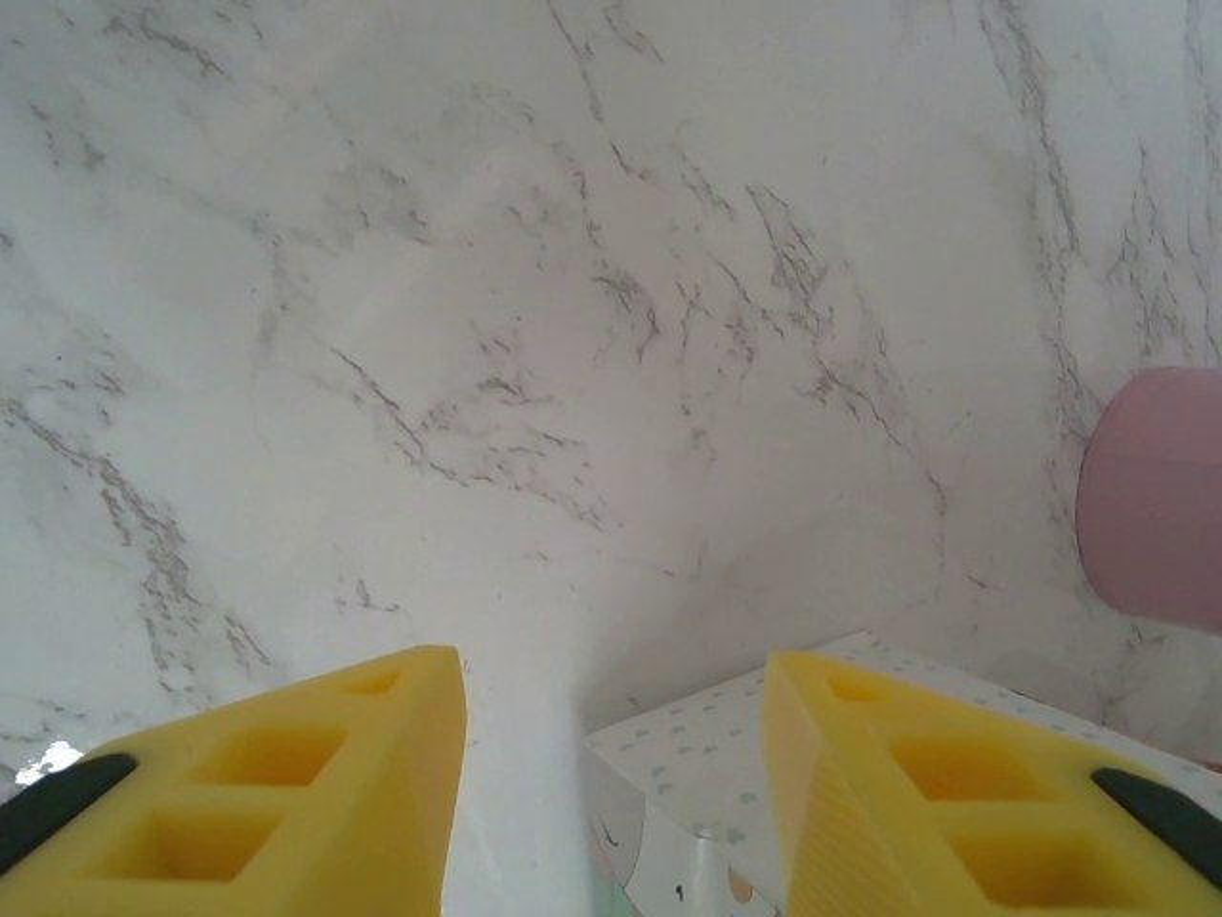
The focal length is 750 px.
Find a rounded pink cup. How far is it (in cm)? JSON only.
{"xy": [1152, 467], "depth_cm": 27.0}
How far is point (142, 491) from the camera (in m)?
0.159
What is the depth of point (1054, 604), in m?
0.292
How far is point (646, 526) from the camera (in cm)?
21.1
